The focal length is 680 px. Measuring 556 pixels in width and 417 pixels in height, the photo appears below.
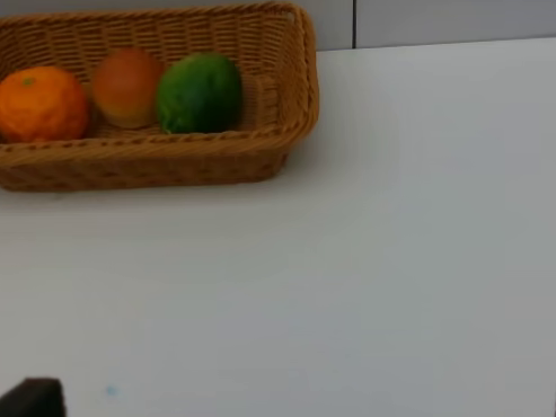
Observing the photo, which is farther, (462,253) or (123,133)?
(123,133)

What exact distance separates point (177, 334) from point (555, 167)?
0.317 meters

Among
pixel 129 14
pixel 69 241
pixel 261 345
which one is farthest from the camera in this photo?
pixel 129 14

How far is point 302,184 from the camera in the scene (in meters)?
0.546

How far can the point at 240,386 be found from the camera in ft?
1.383

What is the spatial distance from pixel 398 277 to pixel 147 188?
219 mm

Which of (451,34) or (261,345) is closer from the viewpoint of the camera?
(261,345)

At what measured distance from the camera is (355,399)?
1.337 feet

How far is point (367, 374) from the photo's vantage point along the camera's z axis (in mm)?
419

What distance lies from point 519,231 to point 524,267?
1.33 inches

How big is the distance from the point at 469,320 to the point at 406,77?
0.275 metres

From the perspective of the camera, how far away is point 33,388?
110 millimetres

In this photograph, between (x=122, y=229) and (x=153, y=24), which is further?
(x=153, y=24)

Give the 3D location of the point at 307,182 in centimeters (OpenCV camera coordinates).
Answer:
(2.4, -2.1, 54.8)

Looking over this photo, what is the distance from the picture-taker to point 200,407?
413mm

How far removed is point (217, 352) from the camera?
0.440 metres

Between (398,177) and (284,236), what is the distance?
0.352ft

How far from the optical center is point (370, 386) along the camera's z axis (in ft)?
1.356

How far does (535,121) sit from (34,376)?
1.430 feet

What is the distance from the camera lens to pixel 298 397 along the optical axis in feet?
1.352

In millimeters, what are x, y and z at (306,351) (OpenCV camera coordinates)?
(18, 92, 435)

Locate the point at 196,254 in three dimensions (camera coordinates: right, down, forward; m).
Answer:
(-0.060, 0.034, 0.502)

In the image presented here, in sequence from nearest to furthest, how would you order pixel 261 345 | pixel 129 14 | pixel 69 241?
pixel 261 345, pixel 69 241, pixel 129 14
